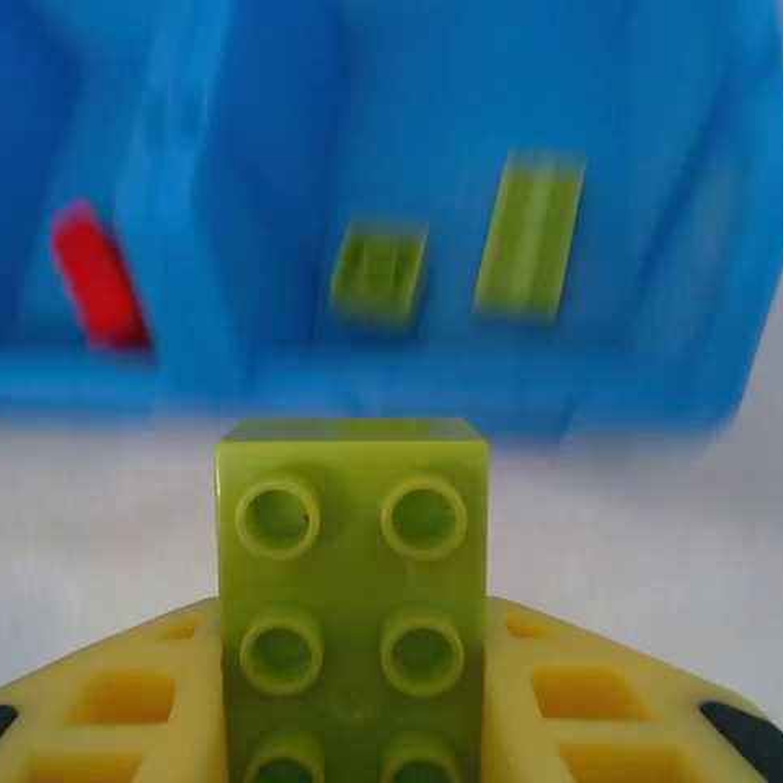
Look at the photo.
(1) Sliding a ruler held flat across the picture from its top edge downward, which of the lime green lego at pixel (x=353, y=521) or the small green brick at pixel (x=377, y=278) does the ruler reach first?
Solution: the small green brick
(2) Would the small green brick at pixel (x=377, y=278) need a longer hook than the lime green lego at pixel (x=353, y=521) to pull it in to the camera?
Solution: yes
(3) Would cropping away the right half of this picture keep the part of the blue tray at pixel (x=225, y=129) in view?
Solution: yes
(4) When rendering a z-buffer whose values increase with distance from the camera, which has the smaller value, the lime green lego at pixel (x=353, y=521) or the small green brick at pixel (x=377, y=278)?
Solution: the lime green lego
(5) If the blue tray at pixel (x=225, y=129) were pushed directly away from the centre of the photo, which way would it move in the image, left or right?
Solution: left
